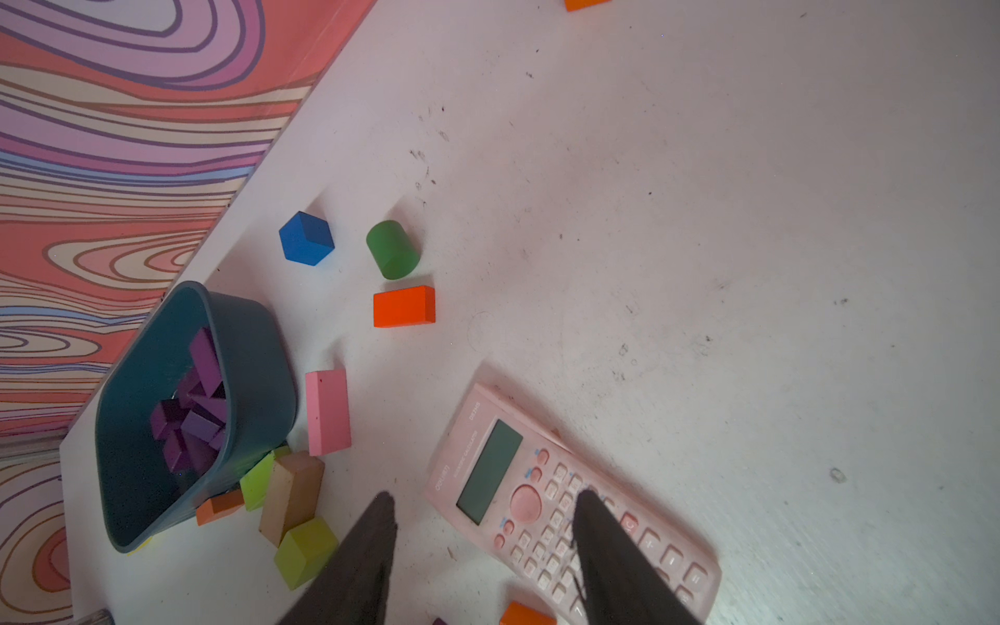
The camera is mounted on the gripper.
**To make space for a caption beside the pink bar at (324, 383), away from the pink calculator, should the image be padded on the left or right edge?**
left

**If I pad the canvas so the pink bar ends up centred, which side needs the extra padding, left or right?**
left

